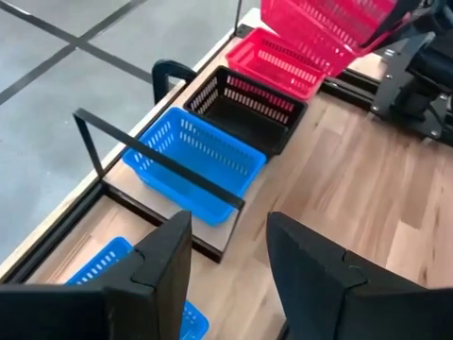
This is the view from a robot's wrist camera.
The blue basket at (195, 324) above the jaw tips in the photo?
No.
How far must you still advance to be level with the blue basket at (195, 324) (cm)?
18.8 cm in the pointing direction.
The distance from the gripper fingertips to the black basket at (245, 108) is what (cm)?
43.3 cm.
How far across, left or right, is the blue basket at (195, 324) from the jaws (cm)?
Approximately 2.4 cm left.
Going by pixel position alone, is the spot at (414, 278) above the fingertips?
No.
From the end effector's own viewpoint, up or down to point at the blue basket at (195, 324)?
Down, in the image.
